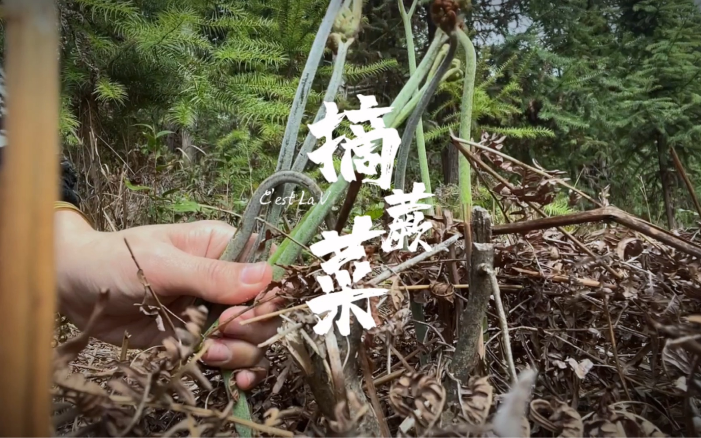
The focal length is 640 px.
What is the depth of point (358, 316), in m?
0.392
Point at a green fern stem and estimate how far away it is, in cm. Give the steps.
Pixel: (340, 183)
Opposite edges: (272, 276), (441, 36)
Size in the image = √((441 - 272)² + (276 - 36)²) = 294 px
Physical size ≈ 22.5 cm
Depth = focal length · physical size / size in the image = 640 · 22.5 / 294 = 49.0 cm
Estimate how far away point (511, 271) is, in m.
0.486
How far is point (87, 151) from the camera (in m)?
0.685
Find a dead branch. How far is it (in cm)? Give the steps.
Pixel: (475, 296)
Opposite edges: (463, 383), (486, 211)
Size in the image = √((486 - 463)² + (383 - 211)²) = 174 px
Physical size ≈ 10.7 cm
Depth = focal length · physical size / size in the image = 640 · 10.7 / 174 = 39.4 cm
